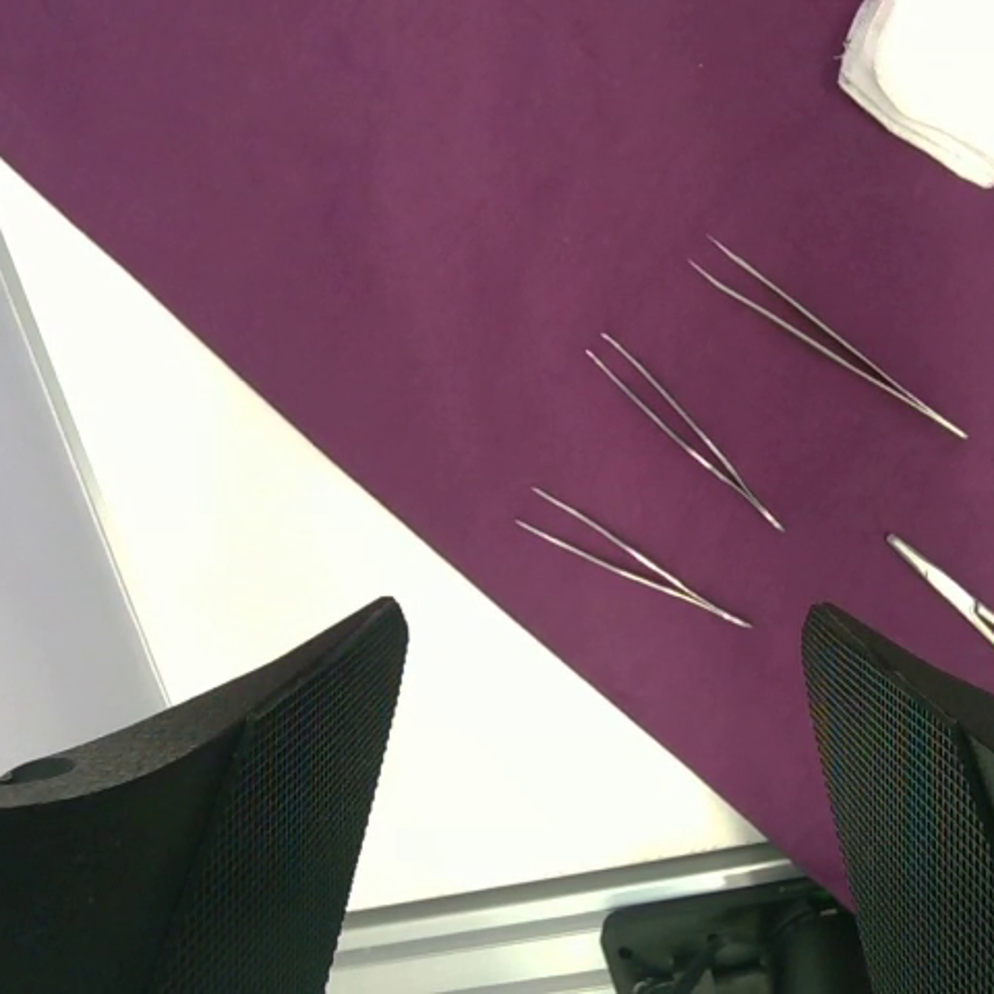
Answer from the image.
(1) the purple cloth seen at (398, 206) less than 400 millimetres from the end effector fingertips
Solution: yes
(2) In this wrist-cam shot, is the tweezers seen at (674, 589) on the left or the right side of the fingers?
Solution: The answer is right.
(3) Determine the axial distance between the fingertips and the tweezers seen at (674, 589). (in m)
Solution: Approximately 0.104 metres.
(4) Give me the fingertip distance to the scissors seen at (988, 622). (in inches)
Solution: Looks like 8.8 inches.
